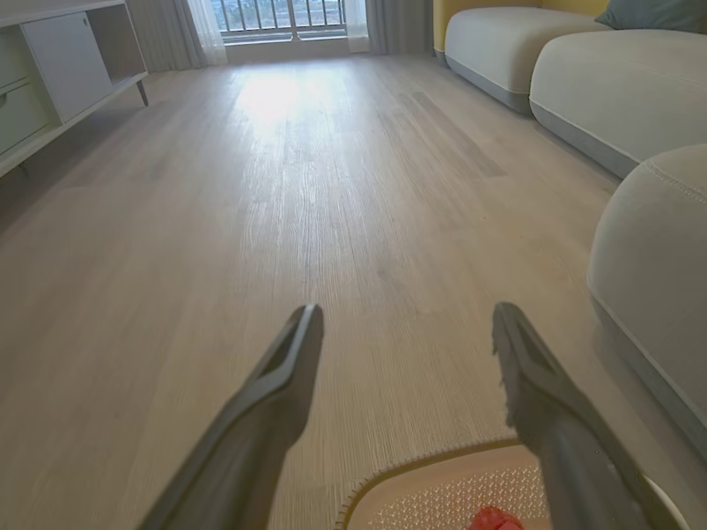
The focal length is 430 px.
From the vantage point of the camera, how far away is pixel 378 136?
5.764 ft

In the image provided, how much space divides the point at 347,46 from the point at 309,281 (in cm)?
302.7

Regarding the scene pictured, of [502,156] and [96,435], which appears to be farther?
[502,156]

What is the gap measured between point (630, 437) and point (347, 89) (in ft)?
7.662

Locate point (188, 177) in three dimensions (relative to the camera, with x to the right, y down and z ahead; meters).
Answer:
(-0.555, -0.299, 1.573)

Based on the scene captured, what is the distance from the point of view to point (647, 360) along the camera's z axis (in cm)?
54.2

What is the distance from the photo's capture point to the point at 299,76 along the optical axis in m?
2.865

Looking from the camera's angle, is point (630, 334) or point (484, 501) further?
point (630, 334)

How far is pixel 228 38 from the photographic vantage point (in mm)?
3422

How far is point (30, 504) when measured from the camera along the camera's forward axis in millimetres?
635

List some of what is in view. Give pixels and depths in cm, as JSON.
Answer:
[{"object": "basket", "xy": [424, 497], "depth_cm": 44.8}]

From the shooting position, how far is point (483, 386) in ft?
2.220

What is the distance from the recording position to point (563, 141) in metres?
1.561

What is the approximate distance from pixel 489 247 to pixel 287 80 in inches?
87.79

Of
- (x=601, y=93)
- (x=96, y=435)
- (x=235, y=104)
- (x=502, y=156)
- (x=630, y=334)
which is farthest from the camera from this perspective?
(x=235, y=104)

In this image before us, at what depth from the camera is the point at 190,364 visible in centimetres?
81.7

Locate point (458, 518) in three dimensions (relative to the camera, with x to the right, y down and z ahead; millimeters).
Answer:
(117, 287, 473)

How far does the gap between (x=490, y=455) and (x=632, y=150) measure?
40.83 inches
